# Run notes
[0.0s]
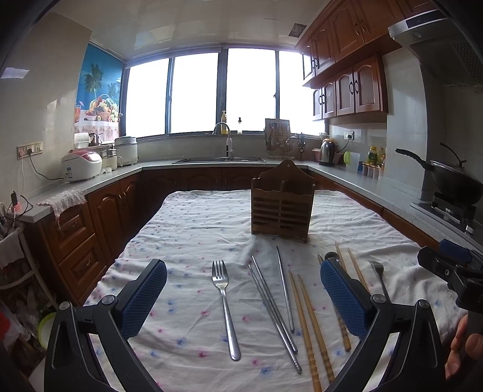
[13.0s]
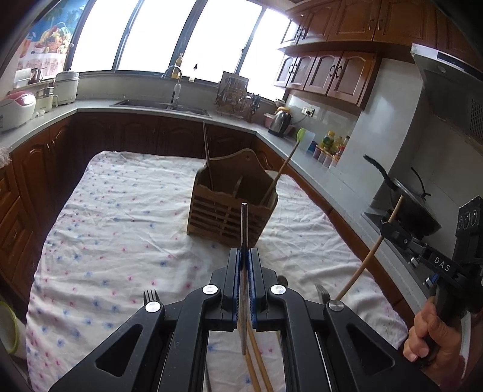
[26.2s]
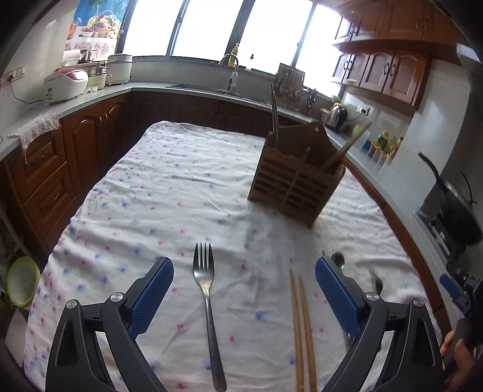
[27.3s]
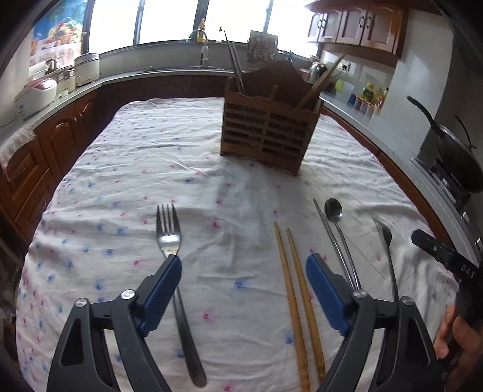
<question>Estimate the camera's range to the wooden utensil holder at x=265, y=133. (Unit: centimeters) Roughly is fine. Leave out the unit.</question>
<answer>28</answer>
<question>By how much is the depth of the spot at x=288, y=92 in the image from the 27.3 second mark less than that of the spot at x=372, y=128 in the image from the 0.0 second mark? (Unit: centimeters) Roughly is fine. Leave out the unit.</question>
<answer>95</answer>
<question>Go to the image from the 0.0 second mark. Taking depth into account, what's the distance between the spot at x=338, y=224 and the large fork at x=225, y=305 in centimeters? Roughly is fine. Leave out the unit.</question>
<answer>43</answer>
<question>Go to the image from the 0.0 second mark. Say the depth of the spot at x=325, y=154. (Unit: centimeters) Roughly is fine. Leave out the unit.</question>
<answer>149</answer>
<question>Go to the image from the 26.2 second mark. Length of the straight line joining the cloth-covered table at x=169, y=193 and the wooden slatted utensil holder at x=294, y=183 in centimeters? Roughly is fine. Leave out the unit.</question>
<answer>23</answer>
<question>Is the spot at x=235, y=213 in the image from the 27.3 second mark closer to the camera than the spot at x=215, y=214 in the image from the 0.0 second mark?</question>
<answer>Yes.</answer>
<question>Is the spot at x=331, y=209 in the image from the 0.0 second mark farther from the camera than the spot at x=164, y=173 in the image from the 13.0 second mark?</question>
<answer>Yes.</answer>
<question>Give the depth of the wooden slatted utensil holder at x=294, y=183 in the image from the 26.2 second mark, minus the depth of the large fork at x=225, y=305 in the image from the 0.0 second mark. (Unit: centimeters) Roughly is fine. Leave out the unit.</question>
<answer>8</answer>
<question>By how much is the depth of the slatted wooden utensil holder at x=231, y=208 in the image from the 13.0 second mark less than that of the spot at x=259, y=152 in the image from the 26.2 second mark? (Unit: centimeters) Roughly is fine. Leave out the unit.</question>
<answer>24</answer>
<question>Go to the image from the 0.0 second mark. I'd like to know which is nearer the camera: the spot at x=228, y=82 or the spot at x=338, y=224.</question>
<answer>spot at x=338, y=224</answer>
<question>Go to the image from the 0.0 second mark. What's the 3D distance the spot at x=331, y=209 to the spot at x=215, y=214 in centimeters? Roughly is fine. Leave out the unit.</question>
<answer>42</answer>
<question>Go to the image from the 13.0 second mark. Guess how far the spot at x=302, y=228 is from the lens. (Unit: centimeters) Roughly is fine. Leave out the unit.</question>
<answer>53</answer>
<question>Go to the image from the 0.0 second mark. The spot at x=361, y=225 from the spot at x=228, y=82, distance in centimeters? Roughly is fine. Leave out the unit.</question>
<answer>213</answer>
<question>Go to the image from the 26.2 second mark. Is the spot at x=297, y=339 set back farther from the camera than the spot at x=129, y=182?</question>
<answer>No.</answer>
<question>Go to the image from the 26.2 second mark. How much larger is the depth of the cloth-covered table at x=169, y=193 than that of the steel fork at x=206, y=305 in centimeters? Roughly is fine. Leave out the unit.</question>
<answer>13</answer>
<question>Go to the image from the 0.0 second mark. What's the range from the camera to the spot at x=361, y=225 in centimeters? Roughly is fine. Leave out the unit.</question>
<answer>50</answer>
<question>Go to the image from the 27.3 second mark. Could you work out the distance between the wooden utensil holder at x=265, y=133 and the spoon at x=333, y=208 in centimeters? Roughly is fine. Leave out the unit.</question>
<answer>16</answer>
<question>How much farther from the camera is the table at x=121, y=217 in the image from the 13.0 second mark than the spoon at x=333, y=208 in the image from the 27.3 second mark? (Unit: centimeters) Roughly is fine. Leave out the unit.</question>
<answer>8</answer>
